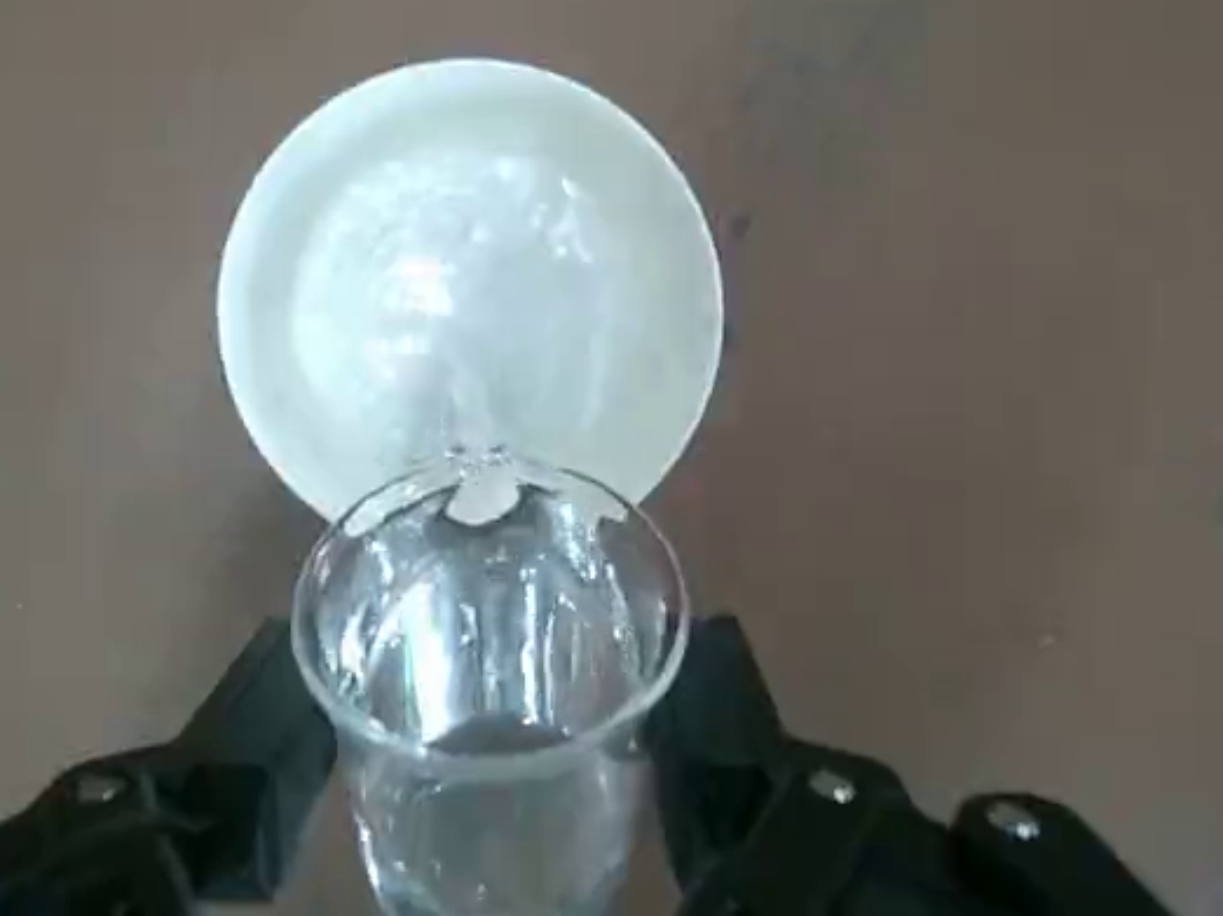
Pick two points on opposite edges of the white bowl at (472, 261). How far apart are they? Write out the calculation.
Real size ≈ 11.7 cm
Opposite edges: (219, 300), (717, 269)
Apparent size = √((717 − 219)² + (300 − 269)²) = 499 px
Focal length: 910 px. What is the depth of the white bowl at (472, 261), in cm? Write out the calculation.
Depth = focal length × real size / apparent size = 910 × 11.7 / 499 = 21.3 cm
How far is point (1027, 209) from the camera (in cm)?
28.5
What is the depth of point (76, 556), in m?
0.244
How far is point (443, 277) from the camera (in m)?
0.237
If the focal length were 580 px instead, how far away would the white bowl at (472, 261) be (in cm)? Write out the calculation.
Depth = focal length × real size / apparent size = 580 × 11.7 / 499 = 13.6 cm
